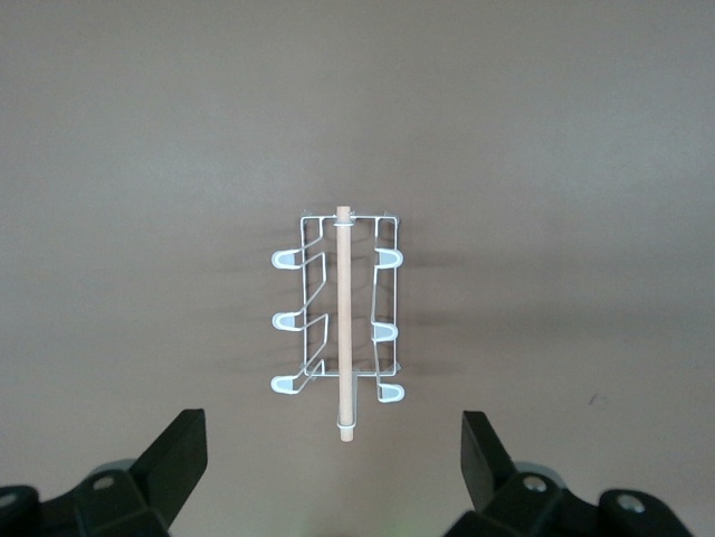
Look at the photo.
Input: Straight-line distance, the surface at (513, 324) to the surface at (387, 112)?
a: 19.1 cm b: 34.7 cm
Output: b: 34.7 cm
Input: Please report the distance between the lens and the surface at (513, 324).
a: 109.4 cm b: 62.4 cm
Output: b: 62.4 cm
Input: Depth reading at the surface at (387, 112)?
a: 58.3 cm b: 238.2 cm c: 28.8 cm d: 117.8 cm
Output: a: 58.3 cm
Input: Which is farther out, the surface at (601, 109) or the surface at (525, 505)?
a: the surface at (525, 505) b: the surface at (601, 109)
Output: b: the surface at (601, 109)
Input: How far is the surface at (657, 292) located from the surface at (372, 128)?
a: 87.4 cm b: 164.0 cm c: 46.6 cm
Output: c: 46.6 cm
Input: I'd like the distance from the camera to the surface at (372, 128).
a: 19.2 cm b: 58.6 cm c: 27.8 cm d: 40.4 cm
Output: b: 58.6 cm
